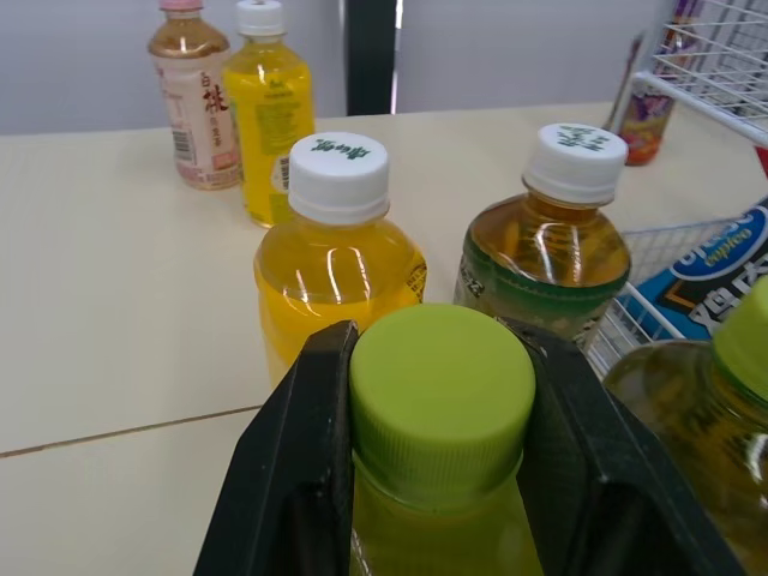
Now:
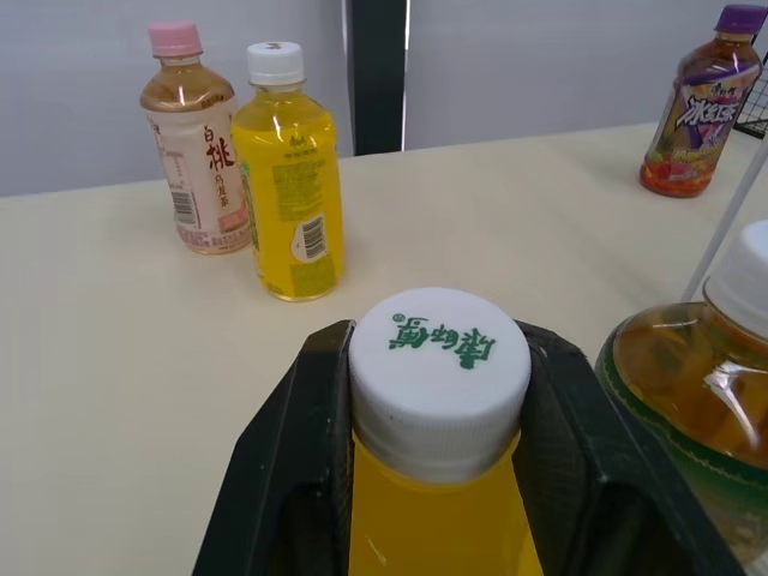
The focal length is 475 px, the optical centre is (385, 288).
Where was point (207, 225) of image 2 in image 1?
[202, 162]
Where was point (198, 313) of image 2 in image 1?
[191, 234]
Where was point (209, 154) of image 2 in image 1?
[205, 98]
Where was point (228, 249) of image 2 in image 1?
[220, 185]
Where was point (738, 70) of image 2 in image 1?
[679, 48]
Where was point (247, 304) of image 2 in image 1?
[233, 229]
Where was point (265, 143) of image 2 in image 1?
[250, 85]
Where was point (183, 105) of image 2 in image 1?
[184, 52]
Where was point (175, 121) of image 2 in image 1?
[177, 67]
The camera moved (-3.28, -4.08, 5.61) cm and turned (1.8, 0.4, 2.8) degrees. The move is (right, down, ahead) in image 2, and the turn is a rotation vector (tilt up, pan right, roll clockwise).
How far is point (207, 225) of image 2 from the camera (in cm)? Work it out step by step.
Match in image 1: (202, 162)
Lens distortion: small
With the camera's turn undone = (202, 162) rotated by (-1.8, -0.4, -2.8) degrees = (194, 187)
Shift in y = 187 − 225 = -38 px
Pixels from centre = 187 − 288 = -101 px
Depth = (focal length × move down − pixels from centre × move ahead) ÷ shift = (475 × (-4.08) − (-101) × 5.61) ÷ (-38) = (-1938 − (-566.61)) ÷ (-38) = -1371.39 ÷ (-38) = 36.1 cm
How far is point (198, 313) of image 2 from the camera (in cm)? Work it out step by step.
Match in image 1: (191, 234)
Lens distortion: small
With the camera's turn undone = (191, 234) rotated by (-1.8, -0.4, -2.8) degrees = (186, 259)
Shift in y = 259 − 313 = -54 px
Pixels from centre = 259 − 288 = -29 px
Depth = (focal length × move down − pixels from centre × move ahead) ÷ shift = (475 × (-4.08) − (-29) × 5.61) ÷ (-54) = (-1938 − (-162.69)) ÷ (-54) = -1775.31 ÷ (-54) = 32.9 cm
